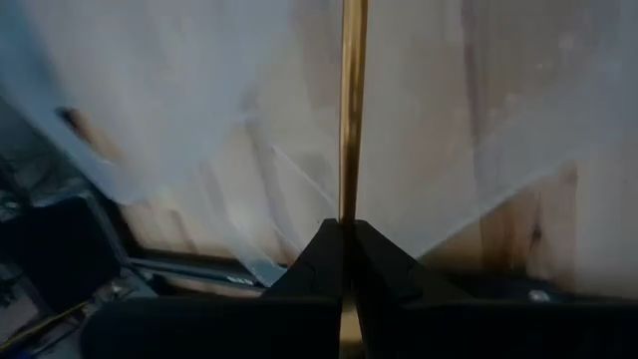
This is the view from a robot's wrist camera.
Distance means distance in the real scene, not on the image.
Query: how far is it the spot at [511, 239] to the spot at [336, 48]
Result: 153 millimetres
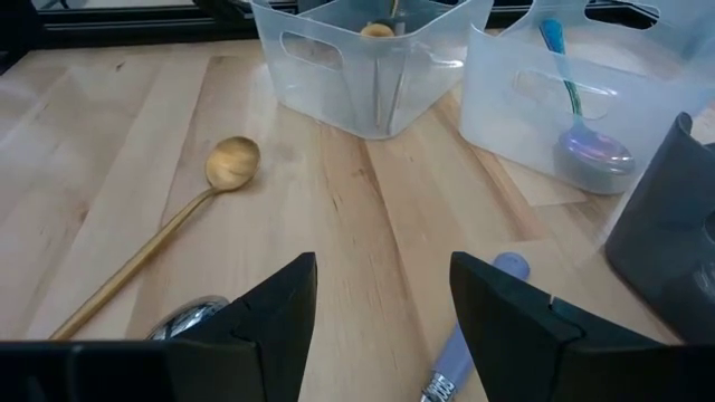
Query: how far is it the spot at [101, 266] to the spot at [404, 189]
Result: 183 millimetres
